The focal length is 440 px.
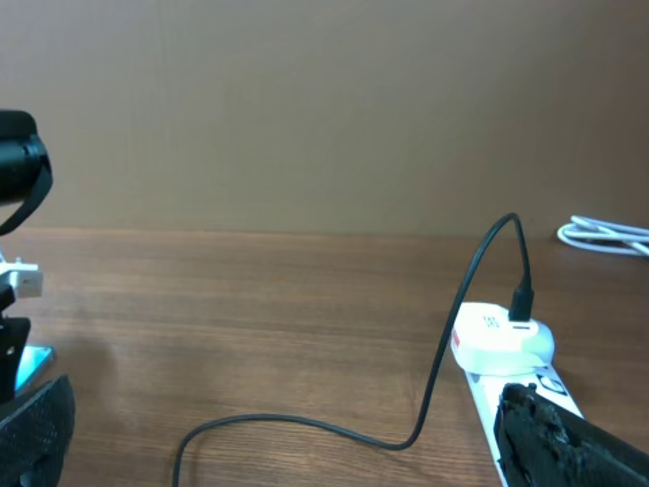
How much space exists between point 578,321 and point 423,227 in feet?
0.779

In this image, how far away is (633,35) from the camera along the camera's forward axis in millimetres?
533

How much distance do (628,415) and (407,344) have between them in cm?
16.8

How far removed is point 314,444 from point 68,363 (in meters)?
0.233

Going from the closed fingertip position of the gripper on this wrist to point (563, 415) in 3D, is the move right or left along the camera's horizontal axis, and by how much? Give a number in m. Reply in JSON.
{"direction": "right", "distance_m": 0.050}

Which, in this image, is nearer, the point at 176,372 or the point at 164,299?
the point at 176,372

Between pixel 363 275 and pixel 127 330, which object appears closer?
pixel 127 330

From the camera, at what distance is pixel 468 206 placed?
24.74 inches

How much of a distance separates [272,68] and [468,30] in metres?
0.238

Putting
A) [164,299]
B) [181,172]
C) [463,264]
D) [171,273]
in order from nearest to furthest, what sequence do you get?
[164,299] < [171,273] < [463,264] < [181,172]

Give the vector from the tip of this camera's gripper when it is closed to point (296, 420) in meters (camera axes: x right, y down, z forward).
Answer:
(-0.013, 0.097, 0.232)

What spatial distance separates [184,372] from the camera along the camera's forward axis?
36.8cm

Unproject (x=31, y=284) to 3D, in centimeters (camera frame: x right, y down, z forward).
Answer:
(-25.3, 3.6, 35.7)

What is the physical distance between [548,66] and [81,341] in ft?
1.986

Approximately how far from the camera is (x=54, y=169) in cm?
61.0

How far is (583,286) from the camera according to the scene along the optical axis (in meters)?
0.521

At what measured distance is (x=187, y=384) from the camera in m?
0.354

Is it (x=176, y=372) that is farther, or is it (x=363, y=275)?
(x=363, y=275)

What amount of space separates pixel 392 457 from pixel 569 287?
1.078 ft

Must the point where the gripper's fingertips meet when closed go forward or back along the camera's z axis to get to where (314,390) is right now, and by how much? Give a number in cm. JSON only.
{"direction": "forward", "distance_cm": 26.2}

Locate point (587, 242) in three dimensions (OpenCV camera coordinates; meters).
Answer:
(0.352, -0.001, 0.619)

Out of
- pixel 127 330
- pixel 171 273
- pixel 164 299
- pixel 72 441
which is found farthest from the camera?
pixel 171 273

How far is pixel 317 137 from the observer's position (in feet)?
1.929

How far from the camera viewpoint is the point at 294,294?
488mm

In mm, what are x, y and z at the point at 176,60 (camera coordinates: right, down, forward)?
(-190, -235, 546)

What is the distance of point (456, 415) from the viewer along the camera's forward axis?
13.30 inches

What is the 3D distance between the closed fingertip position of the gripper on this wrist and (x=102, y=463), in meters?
0.263
